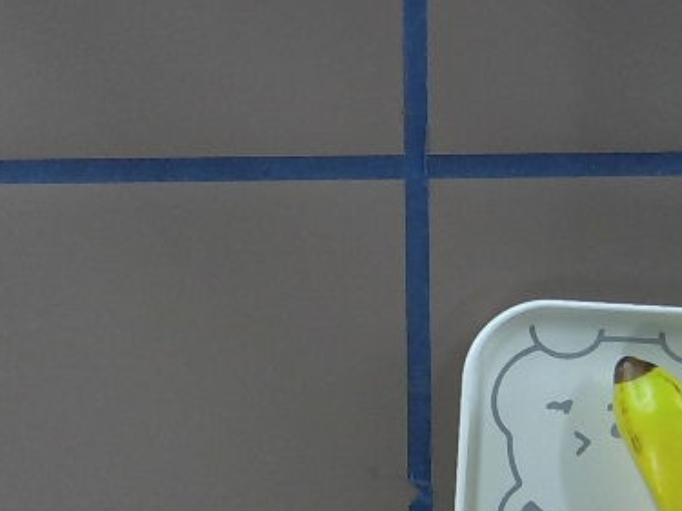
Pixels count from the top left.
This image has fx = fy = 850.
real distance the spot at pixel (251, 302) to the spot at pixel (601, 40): 0.18 m
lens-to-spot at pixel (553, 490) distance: 0.35 m
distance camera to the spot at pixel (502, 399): 0.35 m
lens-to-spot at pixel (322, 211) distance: 0.35 m
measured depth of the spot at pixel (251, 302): 0.35 m
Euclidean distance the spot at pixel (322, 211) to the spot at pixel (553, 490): 0.15 m
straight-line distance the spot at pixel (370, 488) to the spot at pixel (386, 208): 0.12 m
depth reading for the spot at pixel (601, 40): 0.36 m
